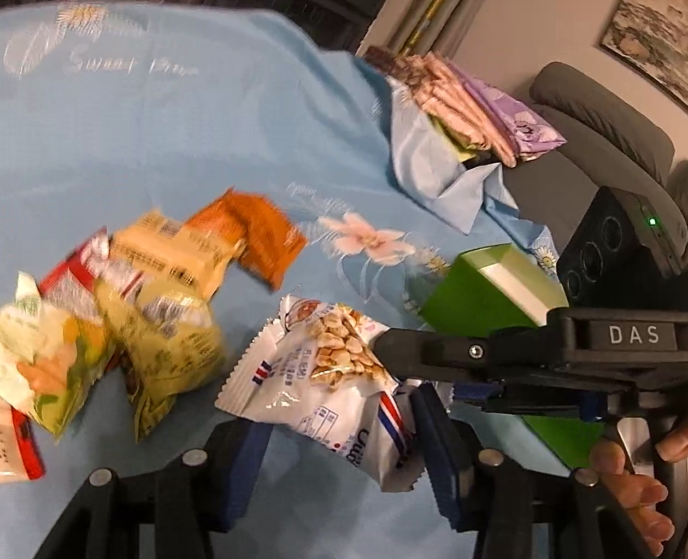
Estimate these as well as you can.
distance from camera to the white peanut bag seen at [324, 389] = 10.1 centimetres
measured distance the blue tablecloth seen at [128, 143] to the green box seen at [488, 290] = 39.5 centimetres
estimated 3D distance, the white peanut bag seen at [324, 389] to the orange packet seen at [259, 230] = 16.5 centimetres
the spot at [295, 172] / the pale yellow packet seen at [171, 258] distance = 29.1 centimetres
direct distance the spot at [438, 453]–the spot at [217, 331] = 12.0 centimetres
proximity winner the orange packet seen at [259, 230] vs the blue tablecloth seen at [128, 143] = The orange packet
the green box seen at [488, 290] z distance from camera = 25.2 centimetres
